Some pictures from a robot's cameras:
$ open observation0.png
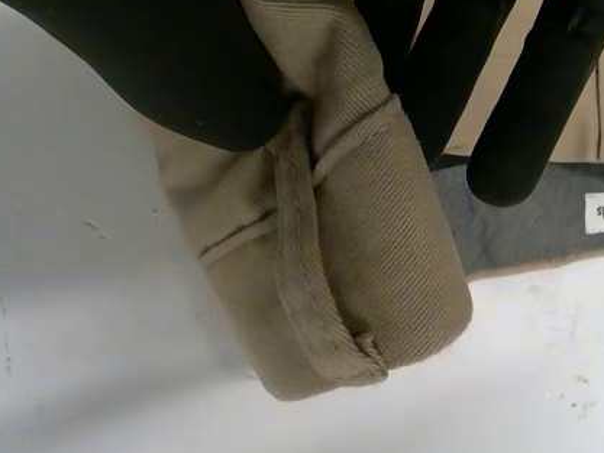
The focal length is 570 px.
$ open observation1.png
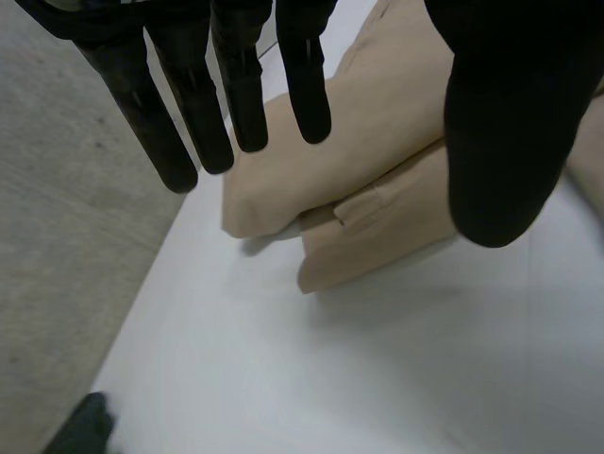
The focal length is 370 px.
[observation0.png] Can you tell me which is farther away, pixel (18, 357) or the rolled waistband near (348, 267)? Pixel (18, 357).
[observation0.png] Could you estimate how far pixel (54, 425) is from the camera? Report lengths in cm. 14.8 cm.
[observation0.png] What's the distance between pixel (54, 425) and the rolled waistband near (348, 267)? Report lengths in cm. 9.5 cm.
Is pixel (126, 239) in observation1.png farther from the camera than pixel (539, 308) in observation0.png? Yes.
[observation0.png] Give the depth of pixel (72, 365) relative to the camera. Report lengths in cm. 14.9 cm.
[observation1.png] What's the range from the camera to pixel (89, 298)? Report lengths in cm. 52.0 cm.
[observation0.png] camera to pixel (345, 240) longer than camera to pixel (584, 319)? No.
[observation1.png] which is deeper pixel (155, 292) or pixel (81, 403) Pixel (155, 292).
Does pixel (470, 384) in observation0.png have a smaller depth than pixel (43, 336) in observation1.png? Yes.
